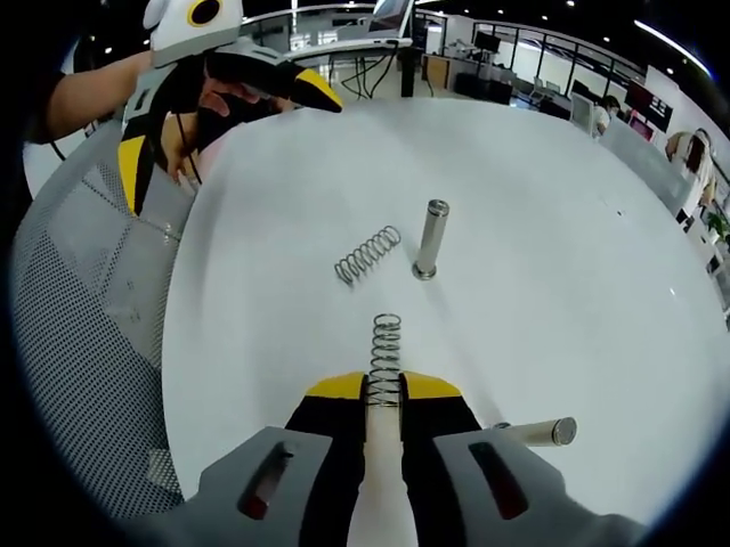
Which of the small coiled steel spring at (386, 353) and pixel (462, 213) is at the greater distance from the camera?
Pixel (462, 213) is the more distant one.
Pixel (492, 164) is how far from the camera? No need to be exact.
Maybe 26cm.
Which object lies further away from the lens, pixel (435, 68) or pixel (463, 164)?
Pixel (435, 68), I'd say.
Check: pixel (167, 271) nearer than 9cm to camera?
no
